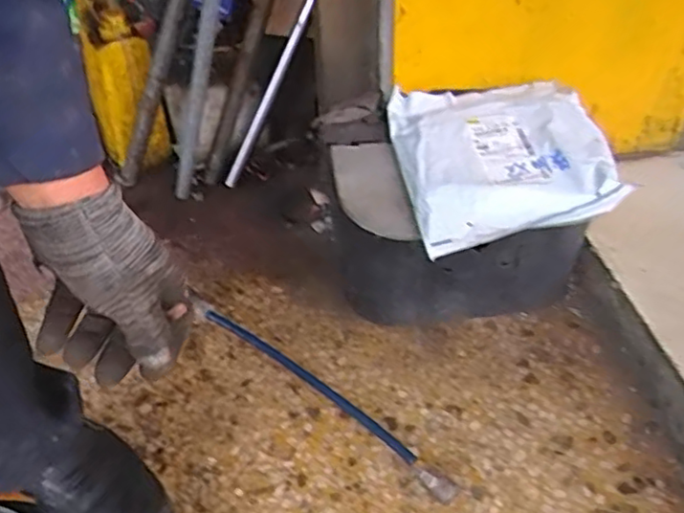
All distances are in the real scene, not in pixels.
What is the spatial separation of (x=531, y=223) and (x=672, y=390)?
265 mm

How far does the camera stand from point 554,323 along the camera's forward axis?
0.966 meters

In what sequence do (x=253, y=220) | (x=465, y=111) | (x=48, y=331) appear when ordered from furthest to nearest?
(x=253, y=220)
(x=465, y=111)
(x=48, y=331)

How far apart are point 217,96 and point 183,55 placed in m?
0.136

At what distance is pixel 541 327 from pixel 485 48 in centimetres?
43.3

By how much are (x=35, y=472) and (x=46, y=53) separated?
1.497ft

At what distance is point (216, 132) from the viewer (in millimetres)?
1180

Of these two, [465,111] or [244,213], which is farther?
[244,213]

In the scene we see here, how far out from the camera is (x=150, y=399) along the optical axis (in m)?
0.854

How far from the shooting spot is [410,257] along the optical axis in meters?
0.877

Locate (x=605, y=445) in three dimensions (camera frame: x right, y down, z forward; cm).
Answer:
(31.9, 22.9, 79.8)

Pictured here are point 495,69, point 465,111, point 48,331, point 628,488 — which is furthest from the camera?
point 495,69

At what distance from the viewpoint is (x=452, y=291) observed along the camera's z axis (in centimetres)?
88.2

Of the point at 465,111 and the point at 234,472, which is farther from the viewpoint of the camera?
the point at 465,111

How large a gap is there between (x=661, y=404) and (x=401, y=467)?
33.9 centimetres

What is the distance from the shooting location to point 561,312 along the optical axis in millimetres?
981

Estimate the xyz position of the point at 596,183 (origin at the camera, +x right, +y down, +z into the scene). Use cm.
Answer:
(31.2, -9.0, 80.6)

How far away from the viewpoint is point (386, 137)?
0.899 m

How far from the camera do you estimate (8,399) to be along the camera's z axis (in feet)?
1.513

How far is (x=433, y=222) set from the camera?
79.0 cm

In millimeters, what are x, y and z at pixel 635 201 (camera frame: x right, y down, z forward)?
(487, -91, 1095)

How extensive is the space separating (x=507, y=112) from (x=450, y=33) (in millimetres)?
178

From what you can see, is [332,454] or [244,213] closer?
[332,454]
